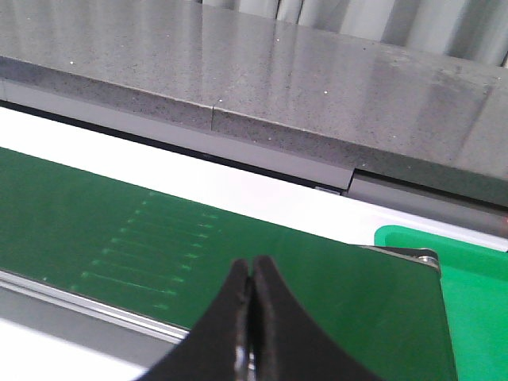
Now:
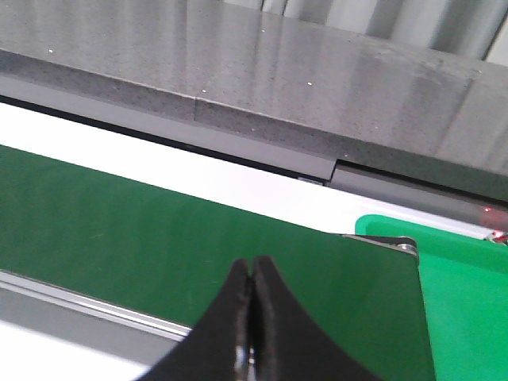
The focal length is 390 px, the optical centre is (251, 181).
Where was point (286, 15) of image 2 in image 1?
[301, 24]
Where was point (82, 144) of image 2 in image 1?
[101, 154]
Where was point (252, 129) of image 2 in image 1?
[269, 139]
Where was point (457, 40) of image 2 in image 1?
[474, 46]
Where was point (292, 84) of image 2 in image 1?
[308, 93]
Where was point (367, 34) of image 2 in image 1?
[382, 41]
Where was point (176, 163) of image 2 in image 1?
[193, 173]
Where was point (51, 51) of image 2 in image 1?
[71, 62]
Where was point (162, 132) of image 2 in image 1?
[179, 142]
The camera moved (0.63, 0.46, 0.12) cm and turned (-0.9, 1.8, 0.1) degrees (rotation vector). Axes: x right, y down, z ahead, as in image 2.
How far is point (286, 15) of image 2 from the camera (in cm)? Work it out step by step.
In image 1: (301, 24)
Lens distortion: small
With the camera's turn undone = (301, 24) rotated by (0.9, -1.8, -0.1) degrees = (289, 17)
Shift in x = 289 - 286 = 3 px, too small to triangulate
Estimated depth ≈ 106.4 cm
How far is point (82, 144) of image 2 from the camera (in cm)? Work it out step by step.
In image 1: (101, 154)
Lens distortion: small
With the camera's turn undone = (101, 154) rotated by (0.9, -1.8, -0.1) degrees = (87, 148)
Shift in x = 87 - 82 = 5 px, too small to triangulate
Estimated depth ≈ 57.8 cm
